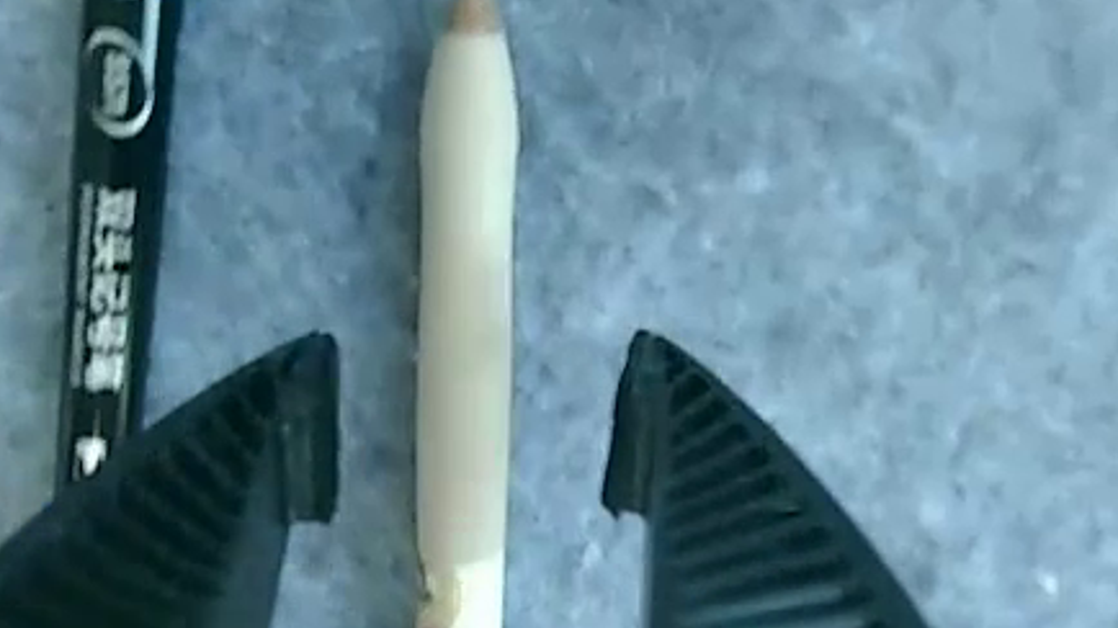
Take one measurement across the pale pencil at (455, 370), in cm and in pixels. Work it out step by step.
Actual size ≈ 1.1 cm
Endpoints: (416, 369), (511, 372)
Apparent size = √((511 − 416)² + (372 − 369)²) = 95 px
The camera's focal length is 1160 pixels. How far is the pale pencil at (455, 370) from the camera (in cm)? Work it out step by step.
Depth = focal length × actual size ÷ apparent size = 1160 × 1.1 ÷ 95 = 13.4 cm
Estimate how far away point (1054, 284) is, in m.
0.138
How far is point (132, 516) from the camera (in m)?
0.096
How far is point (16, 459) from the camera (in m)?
0.144
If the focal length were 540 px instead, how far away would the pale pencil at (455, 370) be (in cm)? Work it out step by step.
Depth = focal length × actual size ÷ apparent size = 540 × 1.1 ÷ 95 = 6.3 cm
